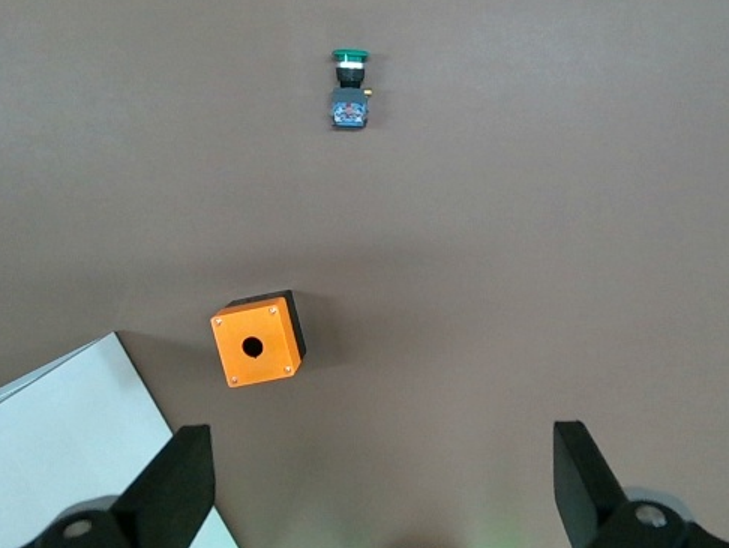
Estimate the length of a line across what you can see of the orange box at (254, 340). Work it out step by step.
Actual size ~ 8.7 cm
Edge pixels: (217, 350), (300, 329)
Apparent size = sqrt((300 - 217)**2 + (350 - 329)**2) = 86 px
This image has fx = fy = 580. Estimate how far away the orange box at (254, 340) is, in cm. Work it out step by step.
Distance = focal length * actual size / apparent size = 580 * 8.7 / 86 = 58.7 cm
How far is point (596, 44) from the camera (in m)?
0.60
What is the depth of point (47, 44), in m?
0.61
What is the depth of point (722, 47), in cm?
60.2
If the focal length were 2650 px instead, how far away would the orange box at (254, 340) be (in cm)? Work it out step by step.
Distance = focal length * actual size / apparent size = 2650 * 8.7 / 86 = 268.1 cm
